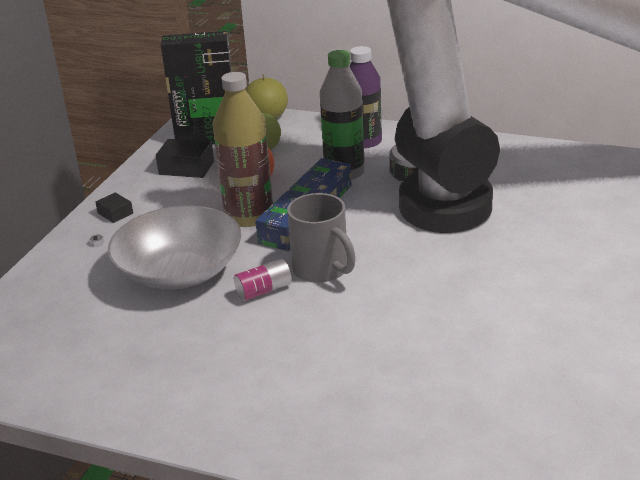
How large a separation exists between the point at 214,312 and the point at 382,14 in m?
0.774

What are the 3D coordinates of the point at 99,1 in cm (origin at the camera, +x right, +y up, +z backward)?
(-60.8, 65.7, -276.9)

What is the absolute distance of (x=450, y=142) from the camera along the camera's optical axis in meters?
1.214

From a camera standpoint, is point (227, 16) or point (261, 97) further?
point (227, 16)

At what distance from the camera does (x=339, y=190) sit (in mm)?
1366

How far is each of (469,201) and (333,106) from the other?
22.8cm

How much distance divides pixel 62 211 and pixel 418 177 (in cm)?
80.0

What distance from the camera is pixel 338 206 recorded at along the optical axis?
1212 mm

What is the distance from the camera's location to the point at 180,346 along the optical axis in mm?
1123

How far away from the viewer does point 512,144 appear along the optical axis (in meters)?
1.475

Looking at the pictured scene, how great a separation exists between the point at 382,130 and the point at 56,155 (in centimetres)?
62.1

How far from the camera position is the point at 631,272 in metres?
1.192

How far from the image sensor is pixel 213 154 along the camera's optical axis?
1502 mm

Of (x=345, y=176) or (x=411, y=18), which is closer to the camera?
(x=411, y=18)

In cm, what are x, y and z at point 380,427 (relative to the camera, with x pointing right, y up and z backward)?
(6.0, -18.6, -99.7)

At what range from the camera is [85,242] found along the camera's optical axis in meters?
1.316

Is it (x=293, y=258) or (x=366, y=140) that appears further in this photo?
(x=366, y=140)
